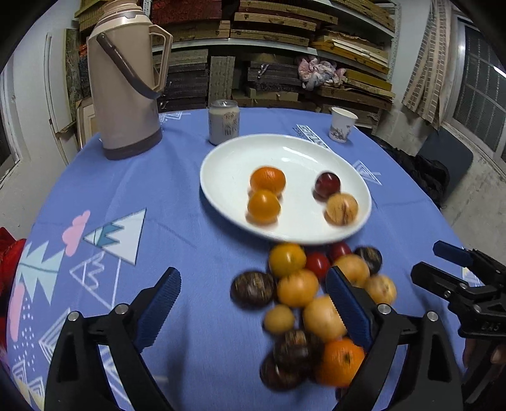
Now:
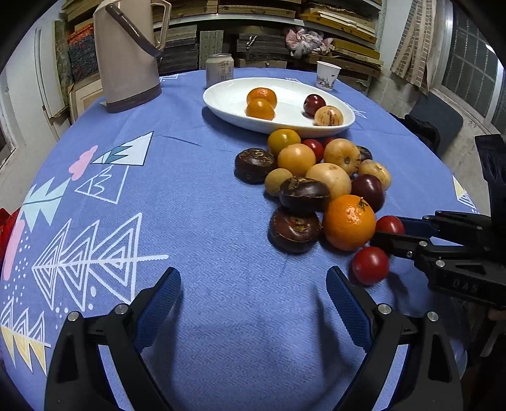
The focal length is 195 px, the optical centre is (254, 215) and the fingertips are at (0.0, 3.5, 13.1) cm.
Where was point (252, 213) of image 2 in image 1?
[247, 348]
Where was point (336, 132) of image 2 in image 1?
[348, 236]
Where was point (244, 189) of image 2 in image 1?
[241, 317]
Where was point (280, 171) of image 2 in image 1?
[278, 313]
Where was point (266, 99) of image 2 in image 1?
[272, 189]
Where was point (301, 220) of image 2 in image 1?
[291, 374]
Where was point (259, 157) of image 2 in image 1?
[257, 286]
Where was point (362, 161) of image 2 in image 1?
[369, 280]
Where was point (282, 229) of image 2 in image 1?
[272, 378]
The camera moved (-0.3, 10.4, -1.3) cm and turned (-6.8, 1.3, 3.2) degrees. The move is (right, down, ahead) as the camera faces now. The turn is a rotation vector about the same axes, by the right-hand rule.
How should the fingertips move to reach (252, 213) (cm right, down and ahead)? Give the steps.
Same point in image 1: (247, 348)
Lens distortion: too large to triangulate
Depth ≈ 17.1 cm
Right of the camera = (x − centre x) × depth ÷ focal length = (252 − 254) × 17.1 ÷ 195 = -0.2 cm
Down from the camera = (y − centre y) × depth ÷ focal length = (213 − 215) × 17.1 ÷ 195 = -0.2 cm
Offset = (right, down, depth) − fingertips = (-0.2, -0.2, 17.1) − (0.0, 3.5, 13.1) = (-0.2, -3.7, 4.0) cm
Would the fingertips close on that exact spot? no
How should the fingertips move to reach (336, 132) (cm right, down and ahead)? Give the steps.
Same point in image 1: (348, 236)
Lens distortion: too large to triangulate
Depth ≈ 23.1 cm
Right of the camera ≈ 11.1 cm
Down from the camera ≈ -11.2 cm
Offset = (right, down, depth) − fingertips = (11.1, -11.2, 23.1) − (0.0, 3.5, 13.1) = (11.1, -14.7, 10.0) cm
Would the fingertips close on that exact spot? no
